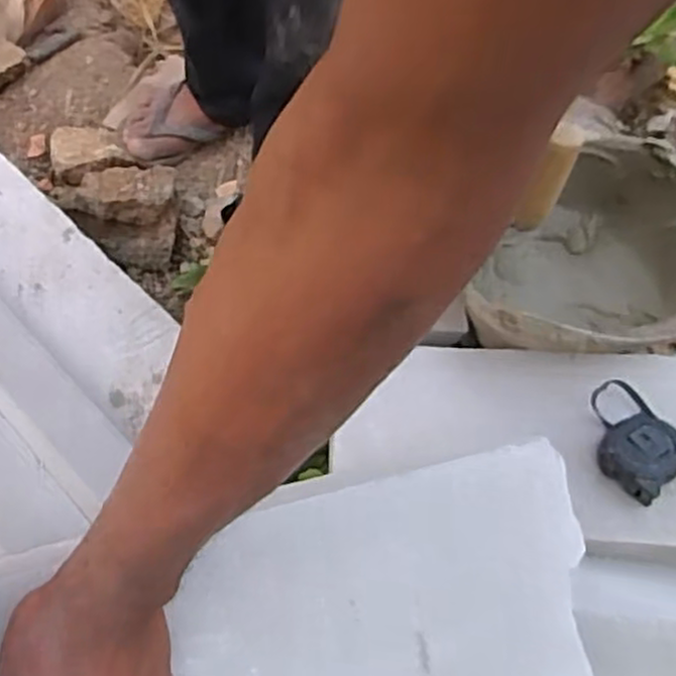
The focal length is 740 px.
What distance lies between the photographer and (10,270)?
760 millimetres

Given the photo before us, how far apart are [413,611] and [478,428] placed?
0.30 meters

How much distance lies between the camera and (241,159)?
3.480 ft

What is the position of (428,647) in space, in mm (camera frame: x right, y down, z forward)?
(54, 204, 497)

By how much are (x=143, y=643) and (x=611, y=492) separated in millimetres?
505

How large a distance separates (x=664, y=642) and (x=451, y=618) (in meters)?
0.27

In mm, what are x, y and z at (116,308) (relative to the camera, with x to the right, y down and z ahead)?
(-246, -32, 783)

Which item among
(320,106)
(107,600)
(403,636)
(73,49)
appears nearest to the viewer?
(320,106)

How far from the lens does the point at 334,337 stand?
258mm

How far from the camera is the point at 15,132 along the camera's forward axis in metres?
0.99

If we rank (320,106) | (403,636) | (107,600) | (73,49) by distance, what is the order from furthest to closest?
1. (73,49)
2. (403,636)
3. (107,600)
4. (320,106)

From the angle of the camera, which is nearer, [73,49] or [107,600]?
[107,600]

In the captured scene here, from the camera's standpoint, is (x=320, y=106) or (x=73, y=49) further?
(x=73, y=49)

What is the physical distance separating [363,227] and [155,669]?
27.9 centimetres

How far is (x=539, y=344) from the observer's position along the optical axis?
75.7 cm

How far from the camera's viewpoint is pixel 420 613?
498mm

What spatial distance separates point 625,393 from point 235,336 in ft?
1.91

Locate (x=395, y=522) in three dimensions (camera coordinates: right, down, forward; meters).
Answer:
(0.032, 0.122, 0.499)

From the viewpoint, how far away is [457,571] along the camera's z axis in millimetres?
514

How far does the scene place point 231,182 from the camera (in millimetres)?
1038

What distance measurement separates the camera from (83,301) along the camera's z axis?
772mm

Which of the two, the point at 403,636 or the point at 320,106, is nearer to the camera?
the point at 320,106

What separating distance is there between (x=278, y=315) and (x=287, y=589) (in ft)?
0.84
